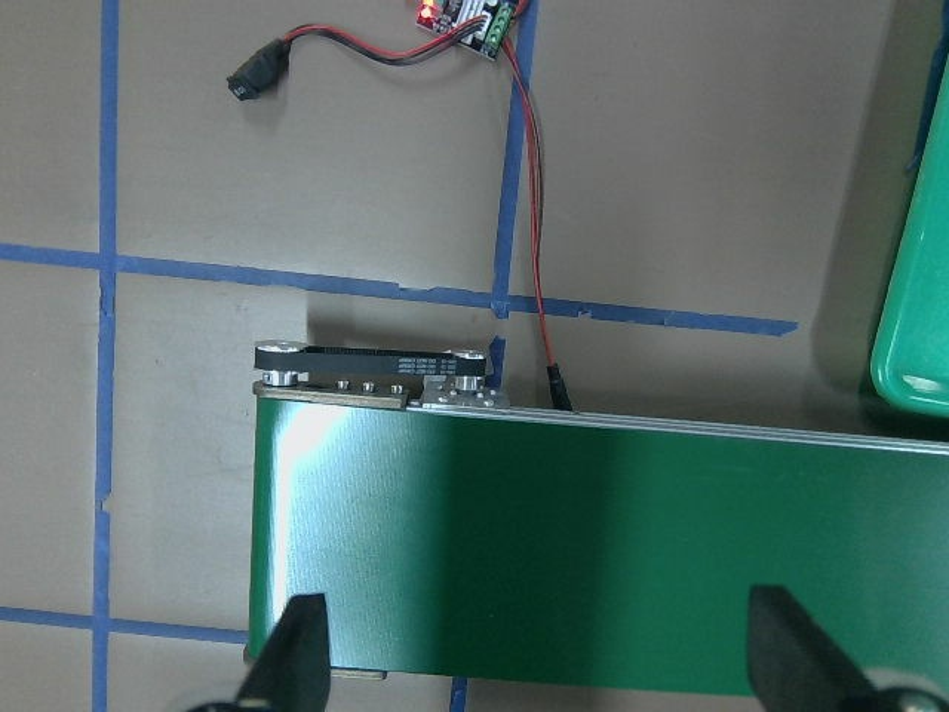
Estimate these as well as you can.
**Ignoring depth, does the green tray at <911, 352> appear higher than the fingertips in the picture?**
yes

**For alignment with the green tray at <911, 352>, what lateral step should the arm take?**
25.1 cm to the right

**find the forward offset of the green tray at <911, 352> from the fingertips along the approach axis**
26.9 cm

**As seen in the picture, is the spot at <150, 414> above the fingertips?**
yes

